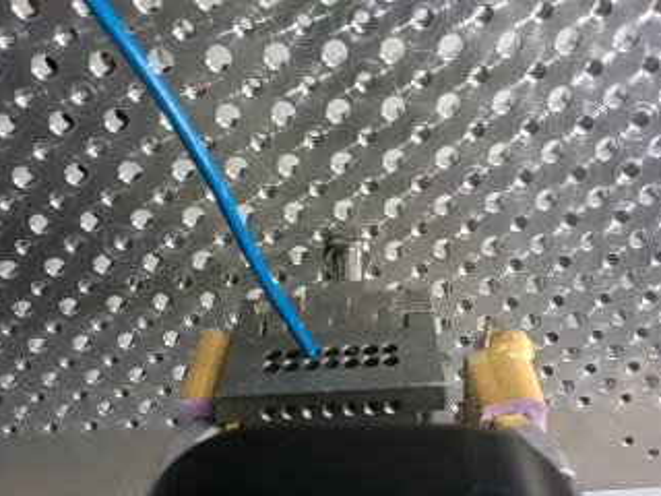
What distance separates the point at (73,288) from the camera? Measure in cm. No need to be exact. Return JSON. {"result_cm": 27}
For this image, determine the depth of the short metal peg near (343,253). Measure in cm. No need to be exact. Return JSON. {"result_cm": 25}
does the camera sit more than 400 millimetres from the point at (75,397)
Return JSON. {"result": false}
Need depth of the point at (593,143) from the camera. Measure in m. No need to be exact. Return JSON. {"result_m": 0.23}
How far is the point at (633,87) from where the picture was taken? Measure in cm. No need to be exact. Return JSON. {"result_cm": 22}
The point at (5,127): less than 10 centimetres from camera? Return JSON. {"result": false}
